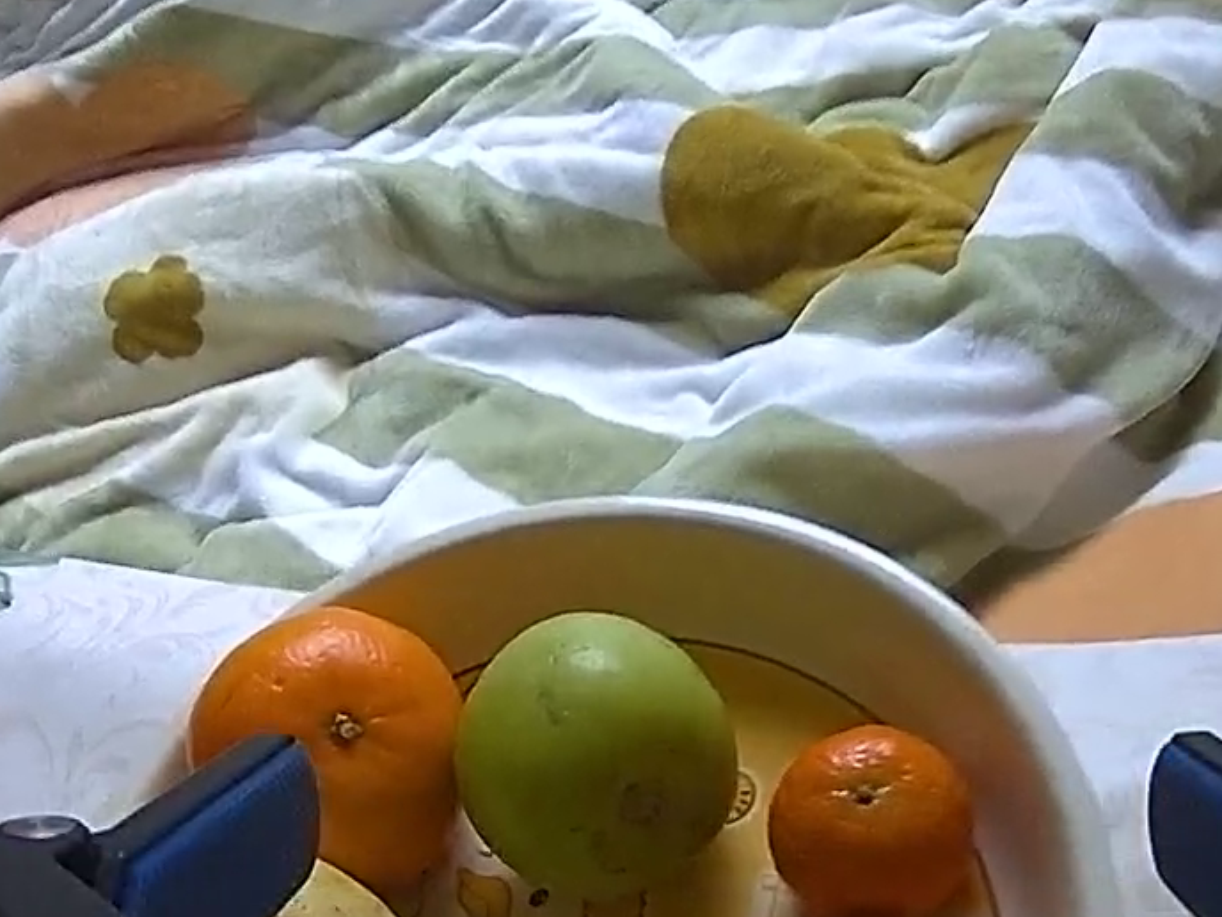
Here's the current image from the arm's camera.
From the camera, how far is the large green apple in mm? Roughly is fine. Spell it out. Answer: two hundred twenty-six millimetres
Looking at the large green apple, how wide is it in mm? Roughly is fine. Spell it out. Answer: fifty-one millimetres
